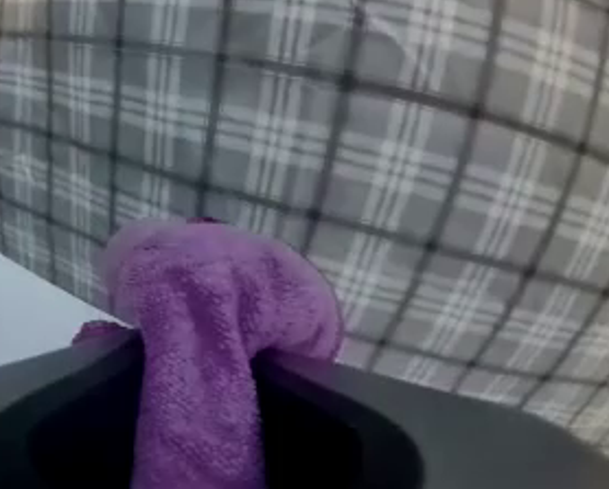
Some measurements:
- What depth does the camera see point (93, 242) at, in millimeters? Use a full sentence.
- Relative to the camera, point (93, 242) sits at a depth of 248 millimeters.
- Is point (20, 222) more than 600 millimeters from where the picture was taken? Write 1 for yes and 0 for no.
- 0
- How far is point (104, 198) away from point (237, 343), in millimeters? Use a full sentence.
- The 3D distance between point (104, 198) and point (237, 343) comes to 204 millimeters.
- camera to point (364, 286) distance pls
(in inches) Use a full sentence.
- The depth of point (364, 286) is 9 inches.
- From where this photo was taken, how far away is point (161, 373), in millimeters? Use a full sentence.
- The estimated depth of point (161, 373) from the camera is 80 millimeters.
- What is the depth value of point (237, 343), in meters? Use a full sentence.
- The estimated depth of point (237, 343) from the camera is 0.09 meters.
